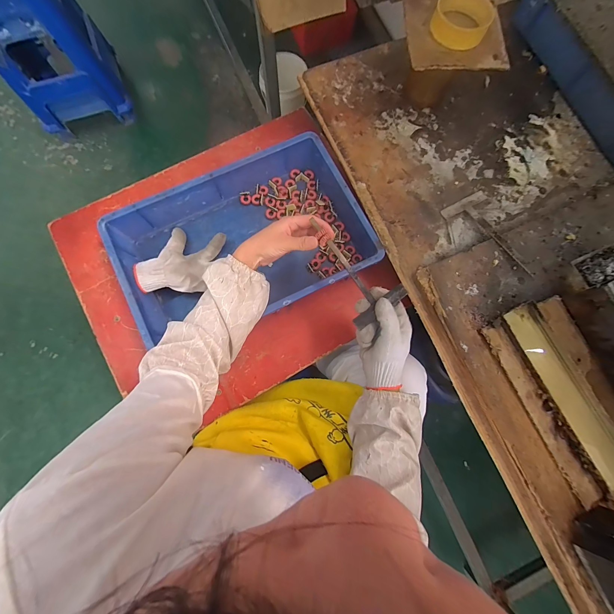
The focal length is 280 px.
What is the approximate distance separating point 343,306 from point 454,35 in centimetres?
46.5

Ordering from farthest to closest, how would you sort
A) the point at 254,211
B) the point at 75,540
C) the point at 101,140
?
1. the point at 101,140
2. the point at 254,211
3. the point at 75,540

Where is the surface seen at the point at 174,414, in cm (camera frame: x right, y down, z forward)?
(-13.0, 10.6, 27.2)

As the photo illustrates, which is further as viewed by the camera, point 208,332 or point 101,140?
point 101,140

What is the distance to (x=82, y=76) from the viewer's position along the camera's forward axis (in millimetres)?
1152

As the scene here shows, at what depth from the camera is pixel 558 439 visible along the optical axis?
0.409 metres

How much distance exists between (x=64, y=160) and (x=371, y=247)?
5.361 ft

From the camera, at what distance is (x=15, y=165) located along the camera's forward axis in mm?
1303

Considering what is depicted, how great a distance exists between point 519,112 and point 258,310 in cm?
64.3

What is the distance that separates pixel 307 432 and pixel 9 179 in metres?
1.809

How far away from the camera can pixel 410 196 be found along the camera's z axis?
0.510 metres

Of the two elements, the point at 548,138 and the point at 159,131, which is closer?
the point at 548,138

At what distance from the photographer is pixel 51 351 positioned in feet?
3.841

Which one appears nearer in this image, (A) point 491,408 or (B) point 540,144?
(A) point 491,408

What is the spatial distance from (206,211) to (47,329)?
112.4 centimetres

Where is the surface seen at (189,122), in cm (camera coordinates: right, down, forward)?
(-59.4, -93.3, 139.4)

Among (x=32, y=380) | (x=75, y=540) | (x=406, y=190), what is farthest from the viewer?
(x=32, y=380)

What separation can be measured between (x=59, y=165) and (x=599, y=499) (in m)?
2.082

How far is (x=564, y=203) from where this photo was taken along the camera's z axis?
0.505 meters

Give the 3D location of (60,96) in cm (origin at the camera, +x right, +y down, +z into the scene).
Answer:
(-105.6, -90.2, 117.8)

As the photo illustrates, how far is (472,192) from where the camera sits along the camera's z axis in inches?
20.14

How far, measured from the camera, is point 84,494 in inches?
6.31

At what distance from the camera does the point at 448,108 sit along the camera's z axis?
1.802ft
